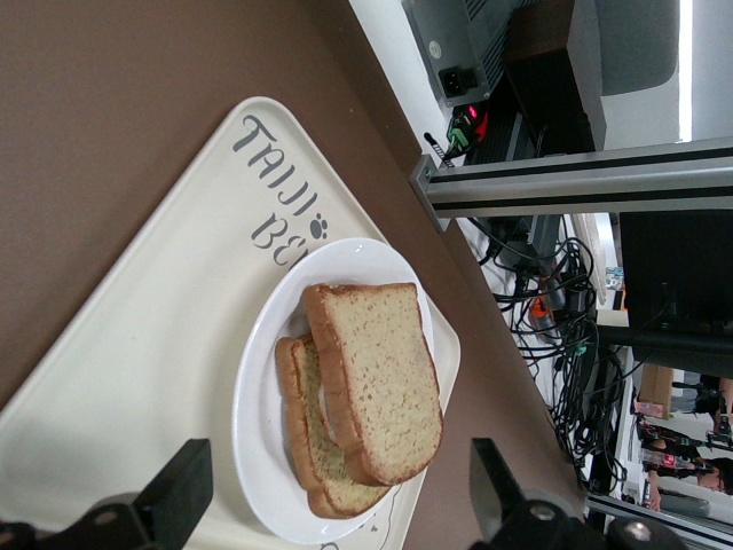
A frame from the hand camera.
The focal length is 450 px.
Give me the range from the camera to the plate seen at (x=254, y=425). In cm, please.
29.4
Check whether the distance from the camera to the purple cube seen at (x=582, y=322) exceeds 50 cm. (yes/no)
not in frame
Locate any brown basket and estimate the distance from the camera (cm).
no brown basket visible
